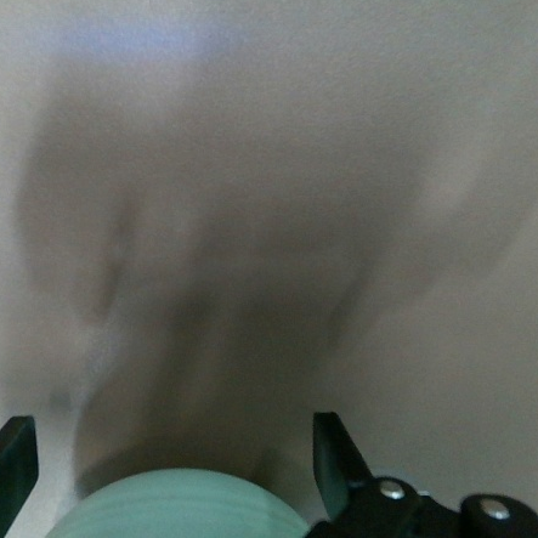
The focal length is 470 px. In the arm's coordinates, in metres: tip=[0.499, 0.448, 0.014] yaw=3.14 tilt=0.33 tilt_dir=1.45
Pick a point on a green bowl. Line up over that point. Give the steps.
Green bowl: at (169, 502)
Where the gripper would land: (180, 391)
Error right in the picture ≈ -0.001 m
Error up in the picture ≈ -0.016 m
Picture right, in the arm's axes = (cos(yaw), sin(yaw)) = (cos(3.14), sin(3.14)) = (-1.000, 0.002)
Picture up, in the arm's axes = (-sin(yaw), cos(yaw)) = (-0.002, -1.000)
Move = error right × picture right + error up × picture up = -0.001 × (-1.000, 0.002) + (-0.016) × (-0.002, -1.000) = (0.001, 0.016) m
Goal = tip + move = (0.499, 0.448) + (0.001, 0.016) = (0.500, 0.464) m
Length of the move = √(0.001² + 0.016²) = 0.016 m
Lined up to begin with (within 0.02 m)? 0.016 < 0.02, so yes
